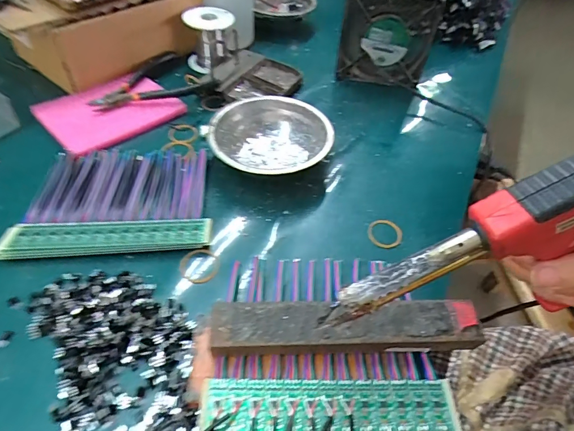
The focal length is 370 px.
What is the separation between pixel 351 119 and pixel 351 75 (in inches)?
4.12

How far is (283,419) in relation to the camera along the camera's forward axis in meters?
0.234

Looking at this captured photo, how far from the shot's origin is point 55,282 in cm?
30.9

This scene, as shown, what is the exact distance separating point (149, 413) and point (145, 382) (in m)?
0.020

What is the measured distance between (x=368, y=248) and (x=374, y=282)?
0.458 ft

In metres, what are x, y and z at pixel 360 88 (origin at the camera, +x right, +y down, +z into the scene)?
(0.106, -0.183, 0.535)

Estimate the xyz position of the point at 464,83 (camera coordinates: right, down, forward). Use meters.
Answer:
(0.274, -0.203, 0.566)

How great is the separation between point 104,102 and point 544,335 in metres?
0.547

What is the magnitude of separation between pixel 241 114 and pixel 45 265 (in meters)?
0.243

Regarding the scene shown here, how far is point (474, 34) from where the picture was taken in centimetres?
61.1

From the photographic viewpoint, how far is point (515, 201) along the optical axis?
0.190 meters

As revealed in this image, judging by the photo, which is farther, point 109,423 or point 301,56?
point 301,56

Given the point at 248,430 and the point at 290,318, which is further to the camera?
the point at 290,318

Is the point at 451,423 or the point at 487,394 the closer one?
the point at 451,423

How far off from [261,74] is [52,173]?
11.50 inches

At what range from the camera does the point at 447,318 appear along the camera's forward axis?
0.869 ft

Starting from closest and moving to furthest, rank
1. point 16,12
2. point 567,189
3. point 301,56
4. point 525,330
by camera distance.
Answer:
point 567,189 → point 525,330 → point 16,12 → point 301,56

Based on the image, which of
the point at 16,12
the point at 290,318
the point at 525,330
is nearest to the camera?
the point at 290,318

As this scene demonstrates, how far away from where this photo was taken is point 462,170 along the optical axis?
42.0 cm

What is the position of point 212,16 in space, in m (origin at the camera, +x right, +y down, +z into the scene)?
(-0.106, -0.284, 0.534)

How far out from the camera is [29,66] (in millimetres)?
524

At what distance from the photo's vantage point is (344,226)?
36.2 centimetres

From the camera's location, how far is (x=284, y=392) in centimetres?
24.5
